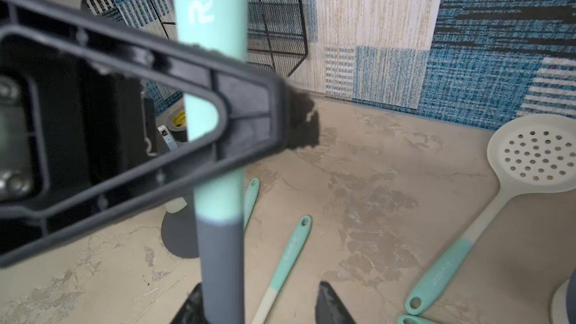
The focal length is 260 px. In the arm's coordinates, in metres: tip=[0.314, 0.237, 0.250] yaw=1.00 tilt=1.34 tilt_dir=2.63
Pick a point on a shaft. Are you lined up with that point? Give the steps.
Shaft: at (219, 265)
Going straight down, the gripper lands at: (264, 301)
Offset right in the picture ≈ -0.006 m
Offset up in the picture ≈ -0.002 m
Picture right, in the arm's axes = (cos(yaw), sin(yaw)) = (cos(1.00), sin(1.00)) = (0.540, 0.841)
Picture up, in the arm's axes = (-sin(yaw), cos(yaw)) = (-0.841, 0.540)
Move = offset right × picture right + offset up × picture up = -0.006 × (0.540, 0.841) + (-0.002) × (-0.841, 0.540) = (-0.002, -0.006) m
New position = tip + move = (0.314, 0.237) + (-0.002, -0.006) = (0.312, 0.231) m
Length of the move = √((-0.002)² + (-0.006)²) = 0.006 m
Lined up (within 0.02 m)? 0.006 < 0.02, so yes
